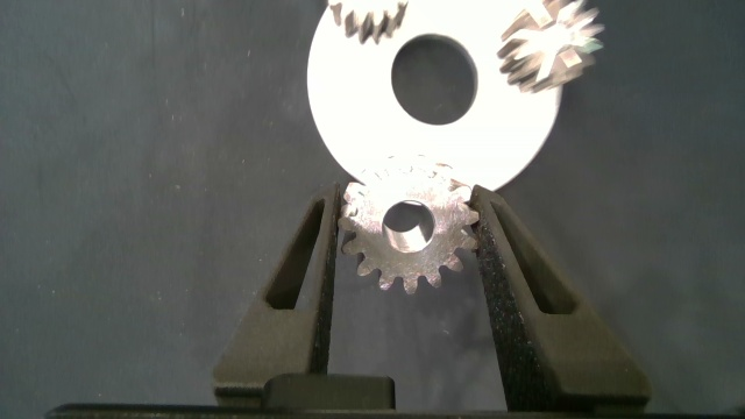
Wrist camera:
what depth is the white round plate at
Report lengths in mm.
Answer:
206
